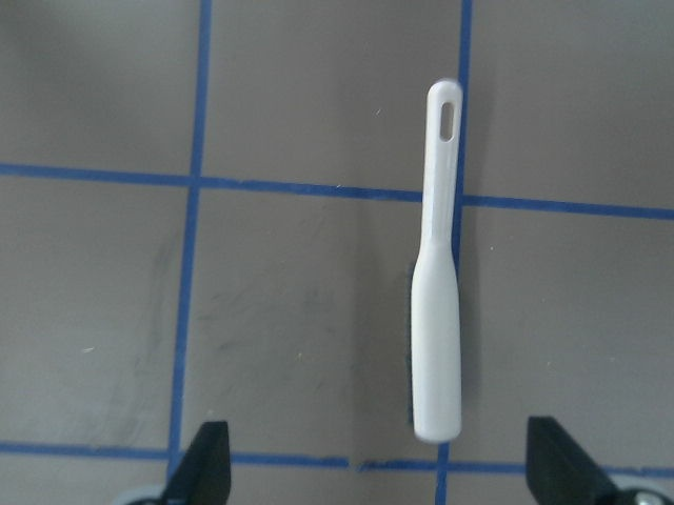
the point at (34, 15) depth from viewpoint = 427mm
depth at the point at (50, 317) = 424mm
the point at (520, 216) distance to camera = 446mm
